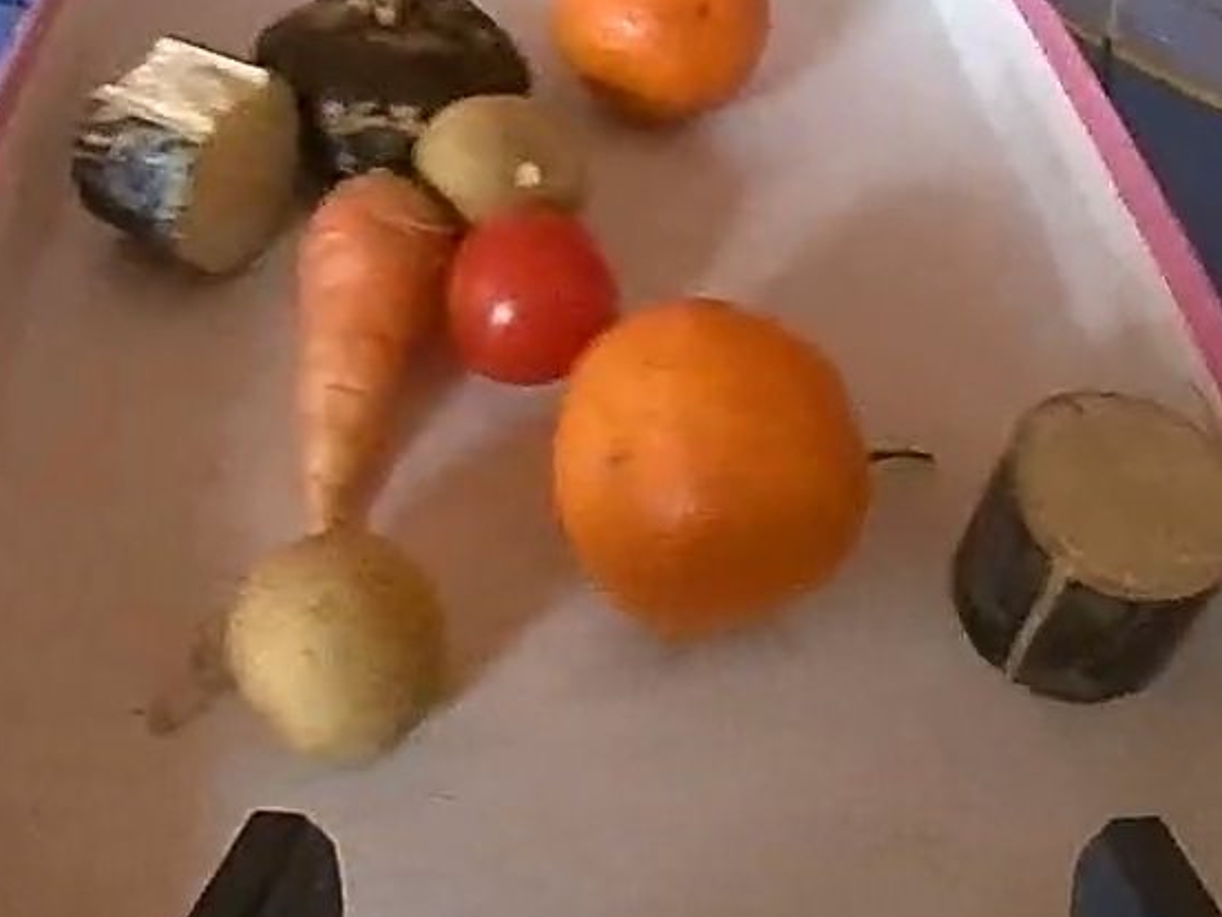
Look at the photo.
Operator: Does the orange at (x=706, y=443) stretch wider than 7 cm?
Robot: Nope.
Operator: checking depth order, the carrot or the orange at (x=706, y=443) nearer the camera? Answer in a sentence.
Robot: The closer one is the orange.
